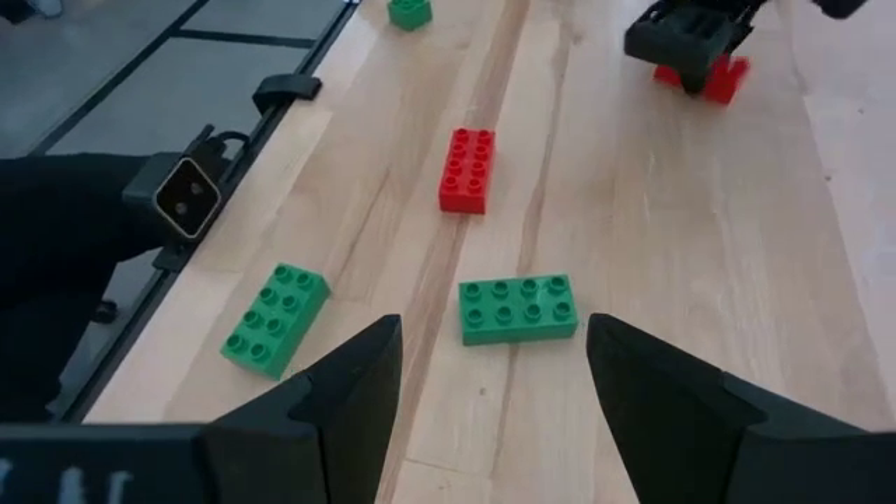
**In this wrist photo, which way must the green block at (259, 347) be shifted sideways to sit at the horizontal centre?**
right

**In camera terms, the target is the green brick at (518, 310): what left/right, up/down and forward/back move should the red block at (465, 174) make to get there?**
right 27 millimeters, down 86 millimeters, back 61 millimeters

**To put the red block at (465, 174) at the green block at (259, 347), which way in the frame must it move? Answer with up or down.**
down

**From this view, does the red block at (465, 174) appear narrower than 70 millimeters?**
yes

**Based on the image, is the green brick at (518, 310) less than 24 millimeters across?**
no

